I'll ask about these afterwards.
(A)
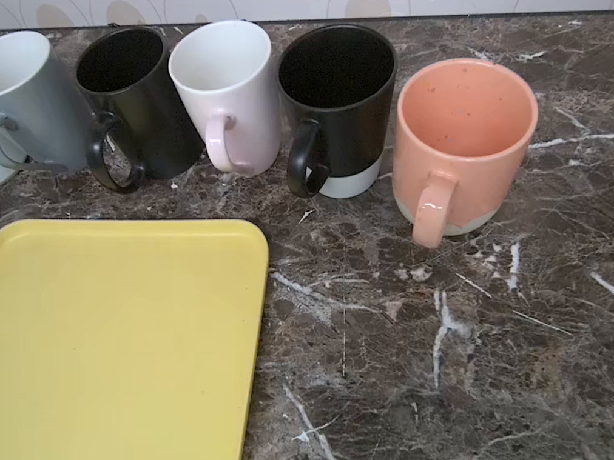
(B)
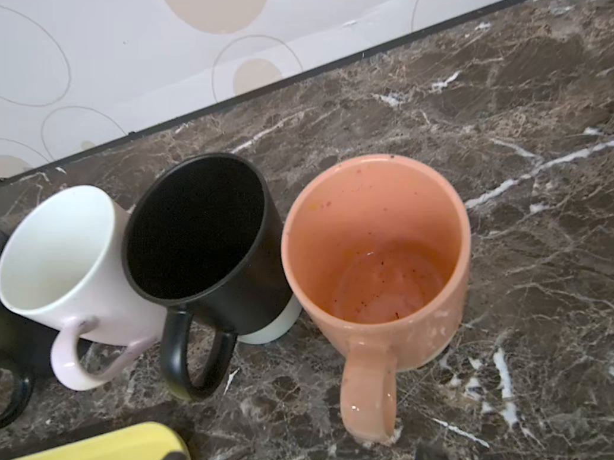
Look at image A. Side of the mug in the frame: right.
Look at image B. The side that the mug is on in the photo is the left.
